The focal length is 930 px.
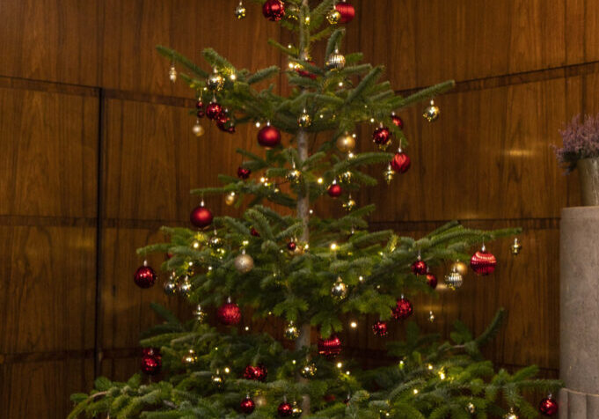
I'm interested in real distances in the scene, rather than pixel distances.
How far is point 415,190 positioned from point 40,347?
1.71 metres

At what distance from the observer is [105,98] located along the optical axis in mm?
3945

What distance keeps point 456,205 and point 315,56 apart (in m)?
1.07

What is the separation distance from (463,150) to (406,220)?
413mm

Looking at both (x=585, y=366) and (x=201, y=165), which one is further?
(x=201, y=165)

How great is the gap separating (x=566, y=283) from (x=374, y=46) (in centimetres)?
155

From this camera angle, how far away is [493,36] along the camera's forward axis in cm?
383

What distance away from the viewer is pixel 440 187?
4.00 meters

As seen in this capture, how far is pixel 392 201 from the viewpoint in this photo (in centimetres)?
418

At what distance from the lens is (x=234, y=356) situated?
323 cm

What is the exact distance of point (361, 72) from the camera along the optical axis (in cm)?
316

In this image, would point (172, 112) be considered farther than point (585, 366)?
Yes

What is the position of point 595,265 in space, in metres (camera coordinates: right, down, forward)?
(0.99, 0.19, 3.12)

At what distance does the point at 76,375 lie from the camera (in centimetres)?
384

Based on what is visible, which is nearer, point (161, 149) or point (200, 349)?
point (200, 349)

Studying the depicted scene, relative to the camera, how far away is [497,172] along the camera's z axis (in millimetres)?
3803

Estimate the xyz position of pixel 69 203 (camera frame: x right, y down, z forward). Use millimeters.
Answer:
(-953, -24, 3852)

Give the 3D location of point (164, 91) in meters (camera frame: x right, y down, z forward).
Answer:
(-0.59, -0.52, 4.11)

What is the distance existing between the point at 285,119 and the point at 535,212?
112 centimetres

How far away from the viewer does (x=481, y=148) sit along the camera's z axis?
152 inches

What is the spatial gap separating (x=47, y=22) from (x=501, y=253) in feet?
6.80
